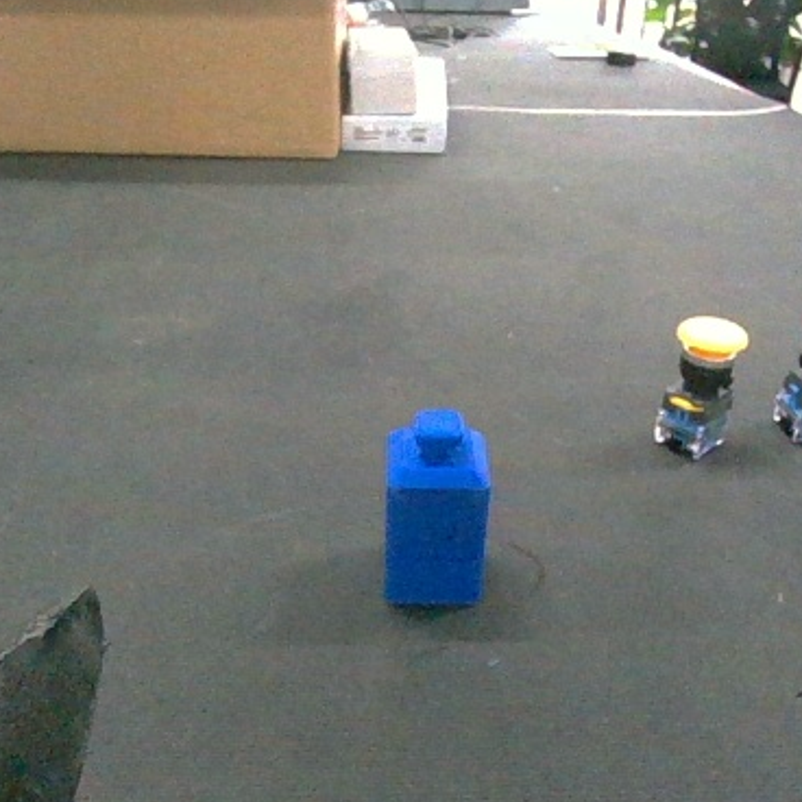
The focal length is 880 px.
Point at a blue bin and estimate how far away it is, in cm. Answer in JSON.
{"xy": [439, 456], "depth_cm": 39.5}
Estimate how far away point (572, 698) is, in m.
0.379
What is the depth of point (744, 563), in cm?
45.6
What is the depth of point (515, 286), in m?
0.783
